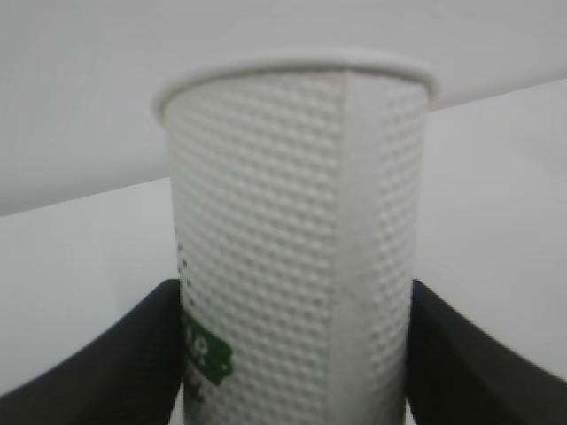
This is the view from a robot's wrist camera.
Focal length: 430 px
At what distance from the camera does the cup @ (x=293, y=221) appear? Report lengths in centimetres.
Maybe 7.4 cm.
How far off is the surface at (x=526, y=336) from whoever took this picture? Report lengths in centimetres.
The camera is 21.4 cm from the surface at (x=526, y=336).
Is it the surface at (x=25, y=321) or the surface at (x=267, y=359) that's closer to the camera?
I'd say the surface at (x=267, y=359).
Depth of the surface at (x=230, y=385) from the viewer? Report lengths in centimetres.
It's about 8.3 cm away.
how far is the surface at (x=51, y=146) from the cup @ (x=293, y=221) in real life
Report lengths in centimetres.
It comes to 27.4 cm.
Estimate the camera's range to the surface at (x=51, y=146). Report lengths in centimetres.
Maybe 29.5 cm.
